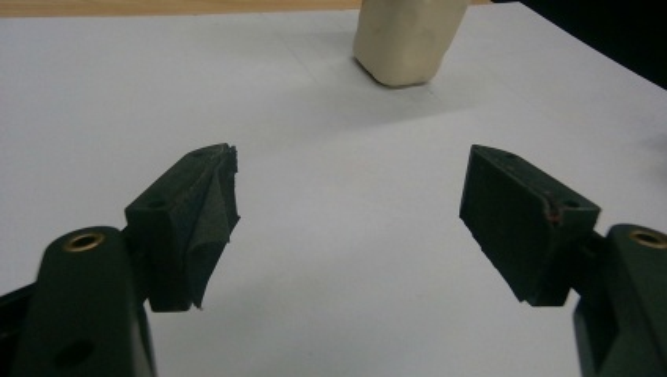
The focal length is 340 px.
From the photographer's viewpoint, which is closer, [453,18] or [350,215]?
[350,215]

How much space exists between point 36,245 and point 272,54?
10.72 inches

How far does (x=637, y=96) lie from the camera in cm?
47.7

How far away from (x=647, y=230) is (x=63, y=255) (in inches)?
4.65

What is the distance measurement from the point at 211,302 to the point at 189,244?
0.123 metres

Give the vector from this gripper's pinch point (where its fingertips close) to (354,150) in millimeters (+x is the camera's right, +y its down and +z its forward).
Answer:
(13, -29, 185)

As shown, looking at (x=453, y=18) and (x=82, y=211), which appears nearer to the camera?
(x=82, y=211)

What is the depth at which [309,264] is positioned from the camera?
8.44 inches

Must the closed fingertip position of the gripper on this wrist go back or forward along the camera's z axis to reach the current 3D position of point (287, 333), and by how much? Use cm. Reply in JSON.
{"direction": "forward", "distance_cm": 7.7}

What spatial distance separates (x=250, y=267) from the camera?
0.673ft

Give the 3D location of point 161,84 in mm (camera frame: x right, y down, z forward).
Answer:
(-153, -93, 301)

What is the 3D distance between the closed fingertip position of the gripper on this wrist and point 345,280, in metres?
0.121

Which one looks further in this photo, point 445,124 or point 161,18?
point 161,18

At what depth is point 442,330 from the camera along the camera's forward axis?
0.666 feet

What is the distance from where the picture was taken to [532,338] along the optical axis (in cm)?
21.1

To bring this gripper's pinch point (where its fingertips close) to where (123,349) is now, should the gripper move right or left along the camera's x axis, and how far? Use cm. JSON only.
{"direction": "left", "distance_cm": 3.4}

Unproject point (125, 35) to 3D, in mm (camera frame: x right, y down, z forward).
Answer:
(-209, -154, 339)

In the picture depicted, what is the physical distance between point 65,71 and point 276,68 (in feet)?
0.597

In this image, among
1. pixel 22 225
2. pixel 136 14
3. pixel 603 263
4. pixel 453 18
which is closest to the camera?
pixel 603 263

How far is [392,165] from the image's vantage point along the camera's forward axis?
0.949ft

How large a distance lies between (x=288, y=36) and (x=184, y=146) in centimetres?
21.3

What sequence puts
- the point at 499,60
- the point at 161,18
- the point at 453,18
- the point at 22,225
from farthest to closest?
the point at 499,60 > the point at 161,18 > the point at 453,18 > the point at 22,225

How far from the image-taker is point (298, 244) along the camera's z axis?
8.75 inches

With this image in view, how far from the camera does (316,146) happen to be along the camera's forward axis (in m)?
0.287

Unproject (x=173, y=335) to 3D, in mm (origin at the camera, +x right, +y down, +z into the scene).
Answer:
(-82, 75, 173)

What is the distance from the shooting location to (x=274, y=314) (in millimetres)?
190
